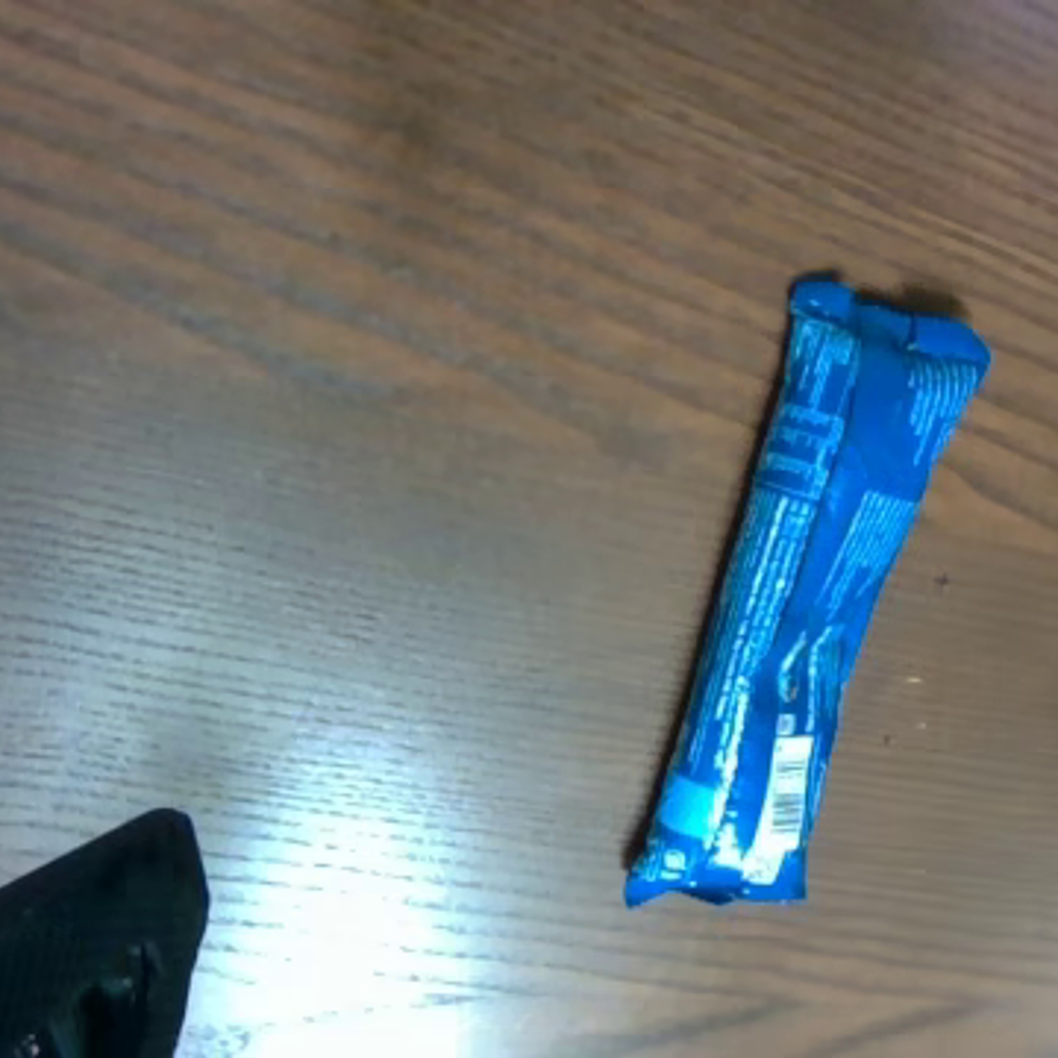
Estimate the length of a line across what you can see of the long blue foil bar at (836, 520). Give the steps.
Actual span: about 18.7 cm
Edge pixels: (731, 898), (895, 309)
Apparent span = sqrt((895 - 731)^2 + (898 - 309)^2) = 611 px
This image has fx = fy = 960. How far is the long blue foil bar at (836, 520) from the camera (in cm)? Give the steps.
Distance from the camera = focal length * actual span / apparent span = 960 * 18.7 / 611 = 29.4 cm
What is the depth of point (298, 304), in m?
0.248
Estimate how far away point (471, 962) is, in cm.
30.6
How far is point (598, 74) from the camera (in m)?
0.256
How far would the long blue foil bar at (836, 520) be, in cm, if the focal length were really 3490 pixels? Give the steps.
Distance from the camera = focal length * actual span / apparent span = 3490 * 18.7 / 611 = 106.8 cm
